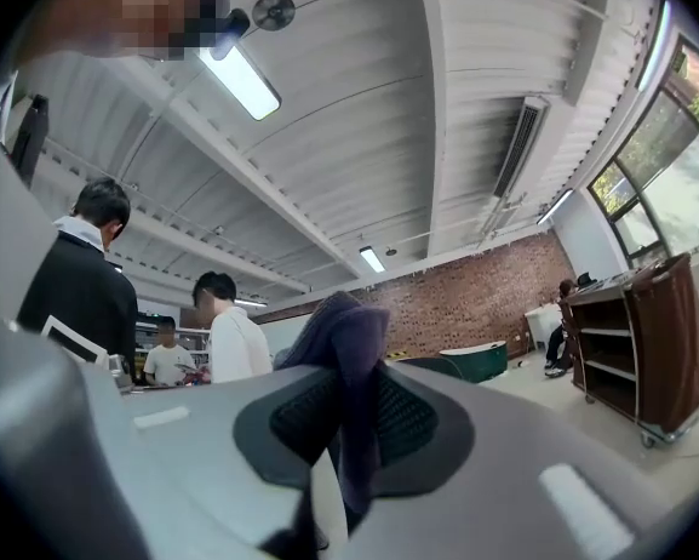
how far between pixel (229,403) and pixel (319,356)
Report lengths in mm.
52 mm.
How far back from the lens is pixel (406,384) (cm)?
7.3 cm.
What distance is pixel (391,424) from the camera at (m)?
0.080 m.
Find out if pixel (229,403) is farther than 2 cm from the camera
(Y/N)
Y.
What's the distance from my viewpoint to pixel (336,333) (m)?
0.096 m.
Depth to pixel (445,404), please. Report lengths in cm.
5.5 cm.
